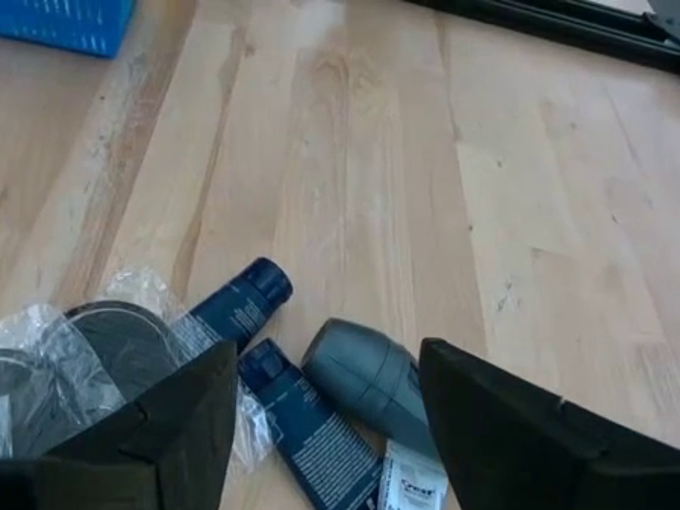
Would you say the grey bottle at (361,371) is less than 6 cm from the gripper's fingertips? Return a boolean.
False
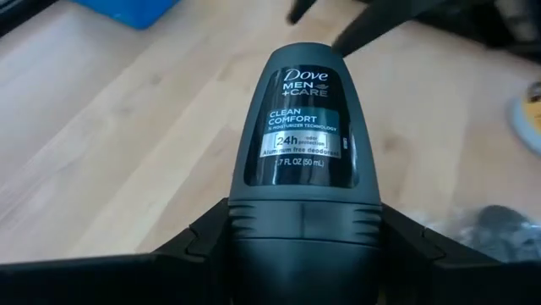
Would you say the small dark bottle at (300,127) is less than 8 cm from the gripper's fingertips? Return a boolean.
True
